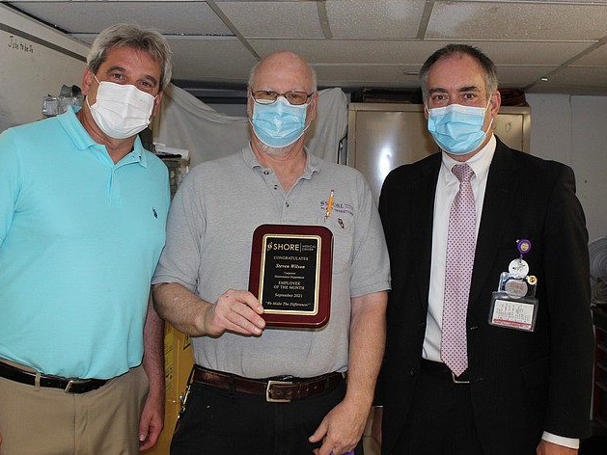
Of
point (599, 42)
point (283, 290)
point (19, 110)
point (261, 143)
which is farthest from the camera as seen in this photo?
point (599, 42)

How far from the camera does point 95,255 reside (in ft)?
6.37

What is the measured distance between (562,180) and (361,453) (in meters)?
1.12

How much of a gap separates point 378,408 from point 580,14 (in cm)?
201

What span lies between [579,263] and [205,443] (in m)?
1.30

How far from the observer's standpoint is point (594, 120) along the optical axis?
564cm

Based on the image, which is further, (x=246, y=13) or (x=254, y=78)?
(x=246, y=13)

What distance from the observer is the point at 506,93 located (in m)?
5.29

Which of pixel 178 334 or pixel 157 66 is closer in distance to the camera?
pixel 157 66

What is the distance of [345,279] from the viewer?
2.05 meters

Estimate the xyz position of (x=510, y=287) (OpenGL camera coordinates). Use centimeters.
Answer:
(66, -19, -208)

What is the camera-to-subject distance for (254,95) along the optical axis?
2148 millimetres

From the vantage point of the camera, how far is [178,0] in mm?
2859

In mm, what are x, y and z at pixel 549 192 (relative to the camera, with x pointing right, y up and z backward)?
(806, 115, -2124)

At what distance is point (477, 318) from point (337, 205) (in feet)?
1.92

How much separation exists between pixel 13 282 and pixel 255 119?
3.00 ft

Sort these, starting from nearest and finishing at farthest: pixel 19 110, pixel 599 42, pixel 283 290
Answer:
pixel 283 290 → pixel 19 110 → pixel 599 42

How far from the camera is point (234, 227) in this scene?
2.01 meters

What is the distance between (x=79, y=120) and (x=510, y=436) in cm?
177

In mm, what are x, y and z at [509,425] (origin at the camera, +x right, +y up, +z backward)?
(666, -643, -2097)

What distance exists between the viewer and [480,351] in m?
2.09

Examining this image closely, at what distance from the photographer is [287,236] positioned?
186 cm

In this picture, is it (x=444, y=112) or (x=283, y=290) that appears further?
(x=444, y=112)
